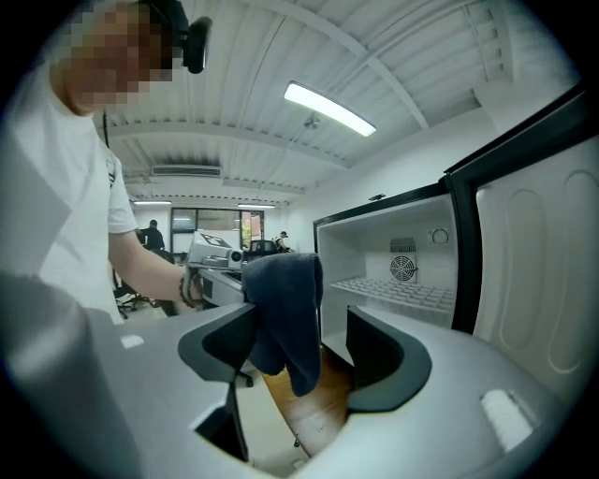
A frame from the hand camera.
Input: Estimate depth: the point at <231, 224>. Use m. No need to be exact. Reply in plain English.
Output: It's 4.6 m away.
Input: is the point at <190, 197> closer than 1.6 m to the camera
Write 1 for yes and 0 for no.
Output: 0
Input: Tell me the depth offset from the point at <396, 127> to the point at <218, 219>. Use m. No need to be exact. Reply in plain English.
Output: Just about 2.8 m.
Input: Tell me the distance from the viewpoint to the point at <326, 309>. Use m. No need to be exact. Reply in plain English.
Output: Close to 0.5 m.
Input: Tell me how far into the scene the point at <421, 314> sits, measured from the camera. Use m. No need to be exact. Reply in plain English.
Output: That's 0.3 m.
Input: What's the depth of the point at <197, 223> in this frame, in m? No need to be exact. Reply in plain English.
Output: About 4.1 m from the camera.
